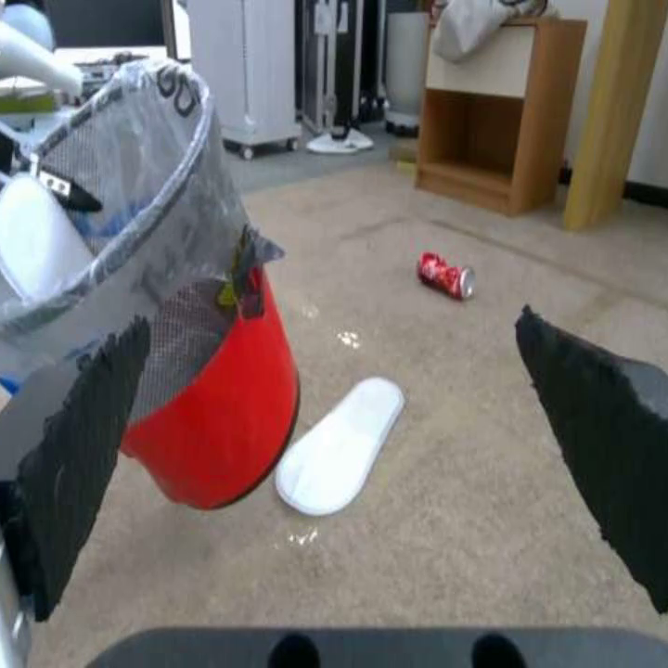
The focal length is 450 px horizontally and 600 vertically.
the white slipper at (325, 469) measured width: 0.097m
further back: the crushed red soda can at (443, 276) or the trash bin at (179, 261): The crushed red soda can
